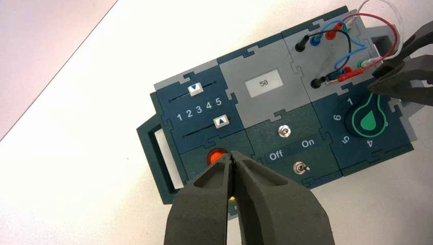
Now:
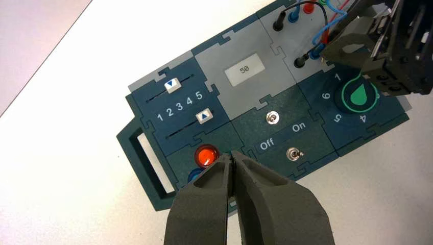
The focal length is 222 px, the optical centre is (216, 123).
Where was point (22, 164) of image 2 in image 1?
[40, 163]
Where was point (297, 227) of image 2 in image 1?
on the gripper
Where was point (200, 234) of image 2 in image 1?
on the gripper
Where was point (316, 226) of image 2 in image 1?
on the gripper
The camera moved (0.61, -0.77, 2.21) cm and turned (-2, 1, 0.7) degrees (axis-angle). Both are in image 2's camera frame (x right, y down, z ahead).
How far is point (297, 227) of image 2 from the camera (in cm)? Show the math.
Same point in image 1: it moves with the camera, so can't triangulate
Depth by eye: about 6.9 cm
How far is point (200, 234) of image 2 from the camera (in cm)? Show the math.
Same point in image 1: it moves with the camera, so can't triangulate
Depth by eye: about 6.8 cm
